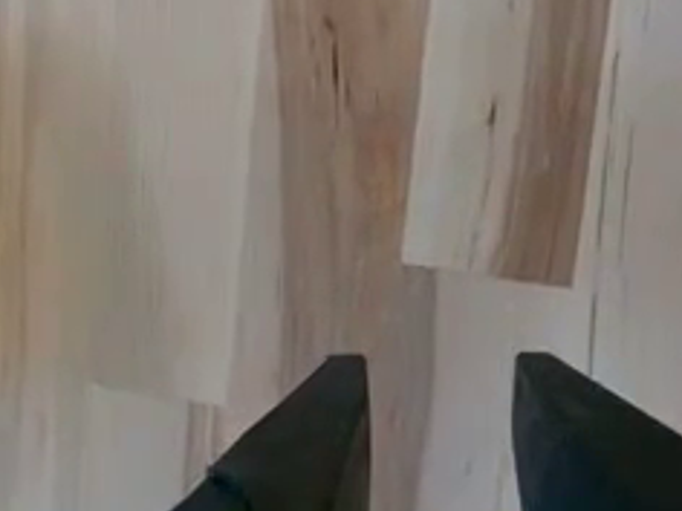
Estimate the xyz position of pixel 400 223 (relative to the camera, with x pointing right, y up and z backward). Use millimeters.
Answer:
(15, 8, -243)

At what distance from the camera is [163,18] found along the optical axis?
9.92 inches

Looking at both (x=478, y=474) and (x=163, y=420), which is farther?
(x=163, y=420)

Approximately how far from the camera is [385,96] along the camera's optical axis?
9.42 inches

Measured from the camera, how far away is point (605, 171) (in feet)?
0.747

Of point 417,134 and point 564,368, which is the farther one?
point 417,134

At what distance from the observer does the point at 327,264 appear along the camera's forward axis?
249 millimetres

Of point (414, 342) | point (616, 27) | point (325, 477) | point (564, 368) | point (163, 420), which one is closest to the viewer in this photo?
point (325, 477)

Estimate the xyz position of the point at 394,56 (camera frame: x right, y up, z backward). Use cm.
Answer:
(1.4, 5.1, -23.7)

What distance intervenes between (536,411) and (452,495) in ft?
0.538

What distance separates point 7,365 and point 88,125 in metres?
0.076

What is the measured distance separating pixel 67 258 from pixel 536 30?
0.471 ft

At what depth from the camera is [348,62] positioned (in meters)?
0.241

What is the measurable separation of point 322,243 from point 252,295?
0.025 meters

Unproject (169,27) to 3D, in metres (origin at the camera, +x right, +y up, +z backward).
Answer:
(-0.046, 0.061, -0.252)

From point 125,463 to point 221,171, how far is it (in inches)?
3.54

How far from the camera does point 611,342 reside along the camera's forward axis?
0.764 feet

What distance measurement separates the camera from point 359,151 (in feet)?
0.797

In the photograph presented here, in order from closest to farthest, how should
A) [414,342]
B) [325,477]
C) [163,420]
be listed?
[325,477] < [414,342] < [163,420]

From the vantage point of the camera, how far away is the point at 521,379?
0.101m

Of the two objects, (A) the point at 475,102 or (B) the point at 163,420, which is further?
(B) the point at 163,420

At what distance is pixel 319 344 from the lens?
253mm

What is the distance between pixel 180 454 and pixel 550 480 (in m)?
0.194
